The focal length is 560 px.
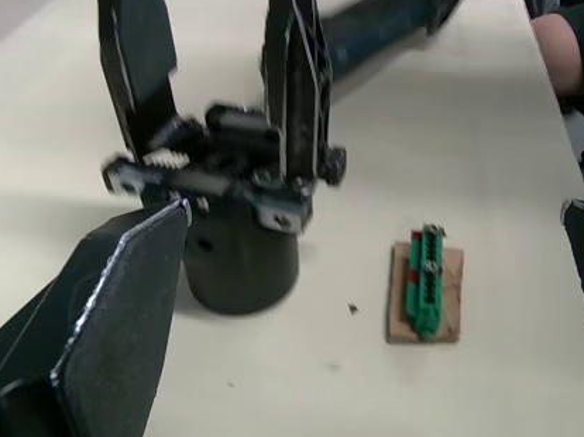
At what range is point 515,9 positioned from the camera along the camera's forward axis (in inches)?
16.59

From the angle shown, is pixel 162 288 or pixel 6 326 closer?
pixel 6 326

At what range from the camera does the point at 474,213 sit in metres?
0.262

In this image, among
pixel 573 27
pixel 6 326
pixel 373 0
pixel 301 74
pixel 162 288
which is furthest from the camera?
pixel 573 27

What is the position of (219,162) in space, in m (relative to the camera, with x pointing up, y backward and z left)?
(0.020, -0.203, 0.026)

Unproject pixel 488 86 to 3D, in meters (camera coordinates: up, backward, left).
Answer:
(0.084, -0.341, -0.124)

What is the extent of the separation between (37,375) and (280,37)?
0.377 feet

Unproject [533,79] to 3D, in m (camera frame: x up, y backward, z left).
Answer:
(0.089, -0.343, -0.156)

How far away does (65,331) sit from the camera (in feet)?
0.214

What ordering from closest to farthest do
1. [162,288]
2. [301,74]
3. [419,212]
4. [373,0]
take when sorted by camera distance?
[162,288]
[301,74]
[419,212]
[373,0]

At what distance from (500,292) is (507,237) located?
0.108 feet

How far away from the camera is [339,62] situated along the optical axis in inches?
12.37

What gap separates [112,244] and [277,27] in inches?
3.75

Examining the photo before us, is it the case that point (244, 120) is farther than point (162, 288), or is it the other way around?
point (244, 120)

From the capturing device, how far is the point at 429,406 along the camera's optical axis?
0.642 feet

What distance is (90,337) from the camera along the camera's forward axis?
6.7 cm

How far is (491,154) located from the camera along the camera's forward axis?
0.961 feet

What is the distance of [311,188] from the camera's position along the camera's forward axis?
0.185m

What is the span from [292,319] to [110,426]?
0.157m

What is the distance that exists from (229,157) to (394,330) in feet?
0.297

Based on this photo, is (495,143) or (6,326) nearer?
(6,326)

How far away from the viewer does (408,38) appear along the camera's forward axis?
1.280 feet

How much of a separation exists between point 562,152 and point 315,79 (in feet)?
0.619
